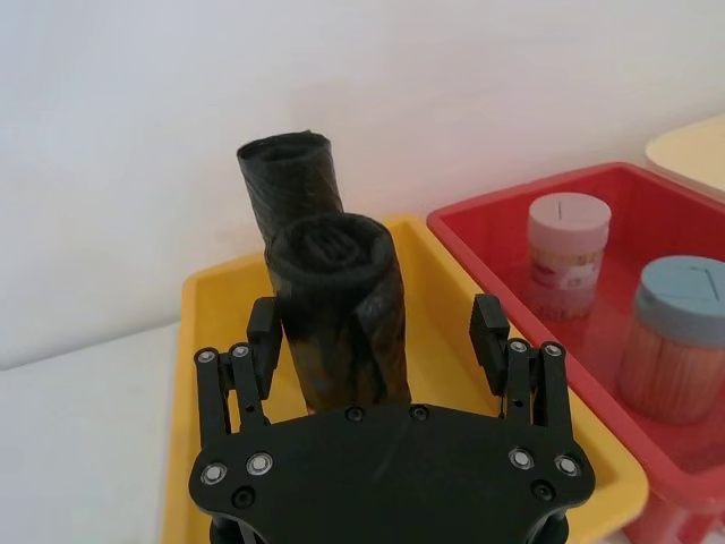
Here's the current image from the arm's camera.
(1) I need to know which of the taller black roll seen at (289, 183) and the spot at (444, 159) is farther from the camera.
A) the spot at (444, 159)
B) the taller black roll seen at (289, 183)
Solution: A)
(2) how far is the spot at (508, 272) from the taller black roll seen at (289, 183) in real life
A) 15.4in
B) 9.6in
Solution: B)
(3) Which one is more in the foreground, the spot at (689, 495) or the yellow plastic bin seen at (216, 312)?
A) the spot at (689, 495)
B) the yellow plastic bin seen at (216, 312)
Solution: A)
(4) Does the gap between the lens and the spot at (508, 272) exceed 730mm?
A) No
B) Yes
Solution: A)
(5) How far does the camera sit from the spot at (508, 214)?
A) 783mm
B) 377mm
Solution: B)
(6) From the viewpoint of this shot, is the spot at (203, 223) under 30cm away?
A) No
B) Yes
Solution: A)
